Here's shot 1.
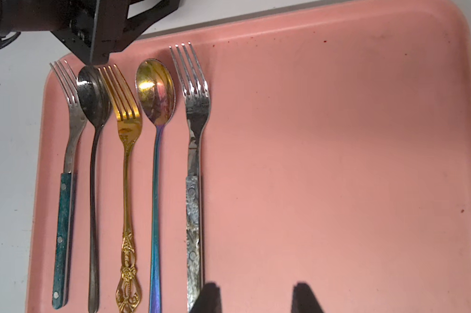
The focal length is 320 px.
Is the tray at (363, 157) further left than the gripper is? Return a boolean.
false

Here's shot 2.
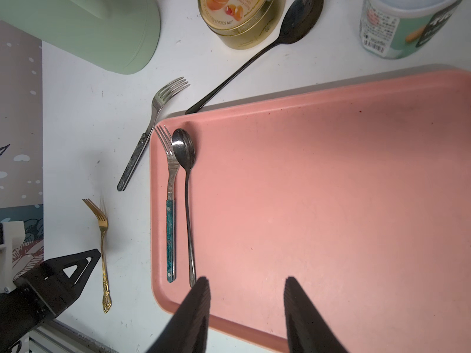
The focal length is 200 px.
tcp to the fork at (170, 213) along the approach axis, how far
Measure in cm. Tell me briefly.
About 17.6 centimeters, forward only.

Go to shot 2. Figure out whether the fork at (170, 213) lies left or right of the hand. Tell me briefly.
The fork at (170, 213)? left.

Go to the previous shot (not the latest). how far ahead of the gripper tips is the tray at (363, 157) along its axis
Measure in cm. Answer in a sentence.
I'd say 13.0 centimeters.

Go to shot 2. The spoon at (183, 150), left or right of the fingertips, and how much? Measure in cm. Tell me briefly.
Something like 9.0 centimeters left.

